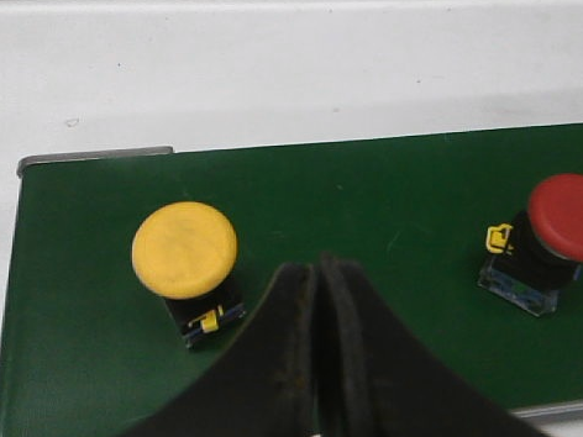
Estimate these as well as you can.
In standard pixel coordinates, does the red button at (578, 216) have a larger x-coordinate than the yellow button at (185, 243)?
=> yes
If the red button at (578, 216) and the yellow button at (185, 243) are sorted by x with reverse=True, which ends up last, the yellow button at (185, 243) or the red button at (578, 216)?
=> the yellow button
